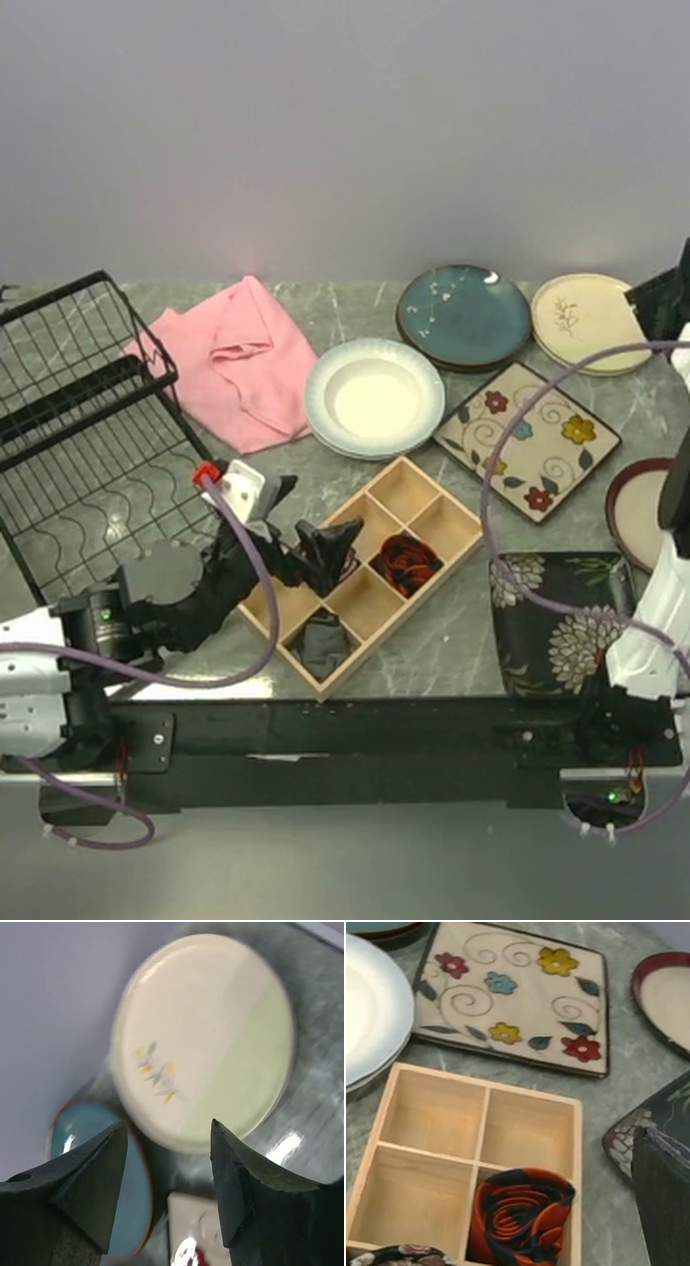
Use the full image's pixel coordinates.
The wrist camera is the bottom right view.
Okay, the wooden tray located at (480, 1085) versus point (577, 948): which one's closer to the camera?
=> the wooden tray located at (480, 1085)
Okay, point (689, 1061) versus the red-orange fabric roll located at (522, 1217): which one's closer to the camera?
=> the red-orange fabric roll located at (522, 1217)
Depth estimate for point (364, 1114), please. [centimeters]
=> around 45.4cm
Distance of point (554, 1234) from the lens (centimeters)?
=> around 38.1cm
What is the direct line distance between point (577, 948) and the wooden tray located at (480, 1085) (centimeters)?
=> around 29.7cm
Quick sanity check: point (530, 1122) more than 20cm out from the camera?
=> yes
